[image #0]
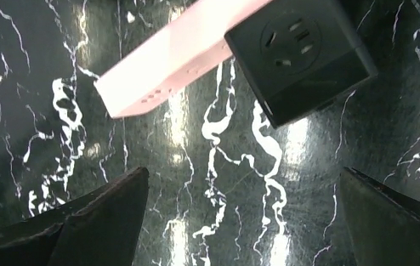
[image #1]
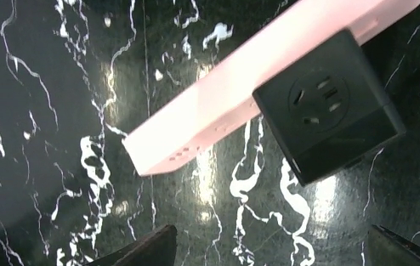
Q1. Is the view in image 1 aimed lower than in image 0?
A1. No

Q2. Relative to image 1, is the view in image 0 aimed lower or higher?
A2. Lower

